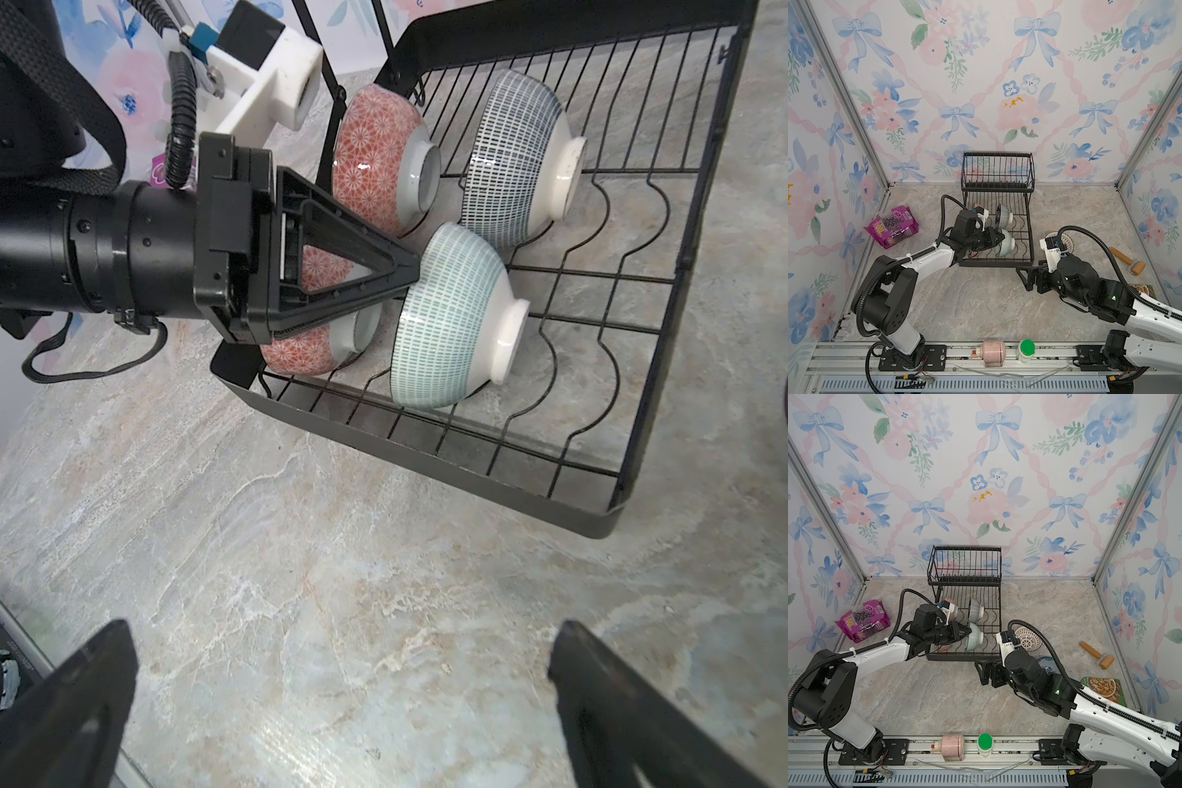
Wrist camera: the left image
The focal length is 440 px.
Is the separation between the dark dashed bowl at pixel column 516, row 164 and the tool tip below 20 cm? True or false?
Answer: false
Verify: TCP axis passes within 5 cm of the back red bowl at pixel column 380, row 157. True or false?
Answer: false
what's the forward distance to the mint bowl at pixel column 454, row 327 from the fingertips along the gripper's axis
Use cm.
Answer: 17.5 cm
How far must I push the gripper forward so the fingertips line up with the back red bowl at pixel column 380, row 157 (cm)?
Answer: 30.8 cm
